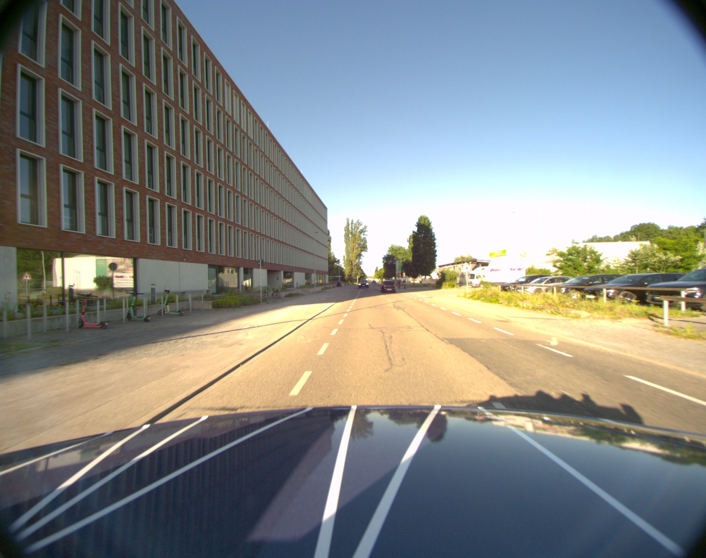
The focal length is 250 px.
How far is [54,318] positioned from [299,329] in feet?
28.5

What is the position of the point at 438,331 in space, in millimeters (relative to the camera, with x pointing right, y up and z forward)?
(2965, -1750, 8724)

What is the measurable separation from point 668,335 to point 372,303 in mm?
15409

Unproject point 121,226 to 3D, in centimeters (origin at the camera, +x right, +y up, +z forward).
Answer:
(-1279, 301, 1360)

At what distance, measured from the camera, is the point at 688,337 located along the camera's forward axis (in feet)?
21.8

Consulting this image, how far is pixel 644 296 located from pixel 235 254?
27401 millimetres

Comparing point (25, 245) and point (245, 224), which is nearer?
point (25, 245)

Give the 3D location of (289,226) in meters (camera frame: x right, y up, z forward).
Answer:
(-10.15, 8.57, 38.53)

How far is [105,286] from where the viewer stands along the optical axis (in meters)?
14.9

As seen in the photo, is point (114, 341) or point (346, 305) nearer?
point (114, 341)

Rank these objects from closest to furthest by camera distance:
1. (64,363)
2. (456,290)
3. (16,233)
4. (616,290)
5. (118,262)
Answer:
(64,363) < (16,233) < (616,290) < (118,262) < (456,290)

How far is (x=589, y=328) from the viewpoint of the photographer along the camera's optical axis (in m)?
8.38

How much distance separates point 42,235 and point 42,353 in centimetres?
808

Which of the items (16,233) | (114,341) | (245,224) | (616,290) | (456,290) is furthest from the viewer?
(456,290)

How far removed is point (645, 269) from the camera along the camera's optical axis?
27066 millimetres

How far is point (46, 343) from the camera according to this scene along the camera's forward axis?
7159 millimetres

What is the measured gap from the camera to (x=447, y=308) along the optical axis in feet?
52.9

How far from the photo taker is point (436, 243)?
50.5m

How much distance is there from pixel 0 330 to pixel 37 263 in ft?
41.8

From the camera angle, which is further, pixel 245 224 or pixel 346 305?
pixel 245 224

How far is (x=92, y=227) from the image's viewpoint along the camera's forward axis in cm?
1224

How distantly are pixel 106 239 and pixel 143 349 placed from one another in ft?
34.1

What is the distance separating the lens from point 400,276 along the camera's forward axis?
7538 cm
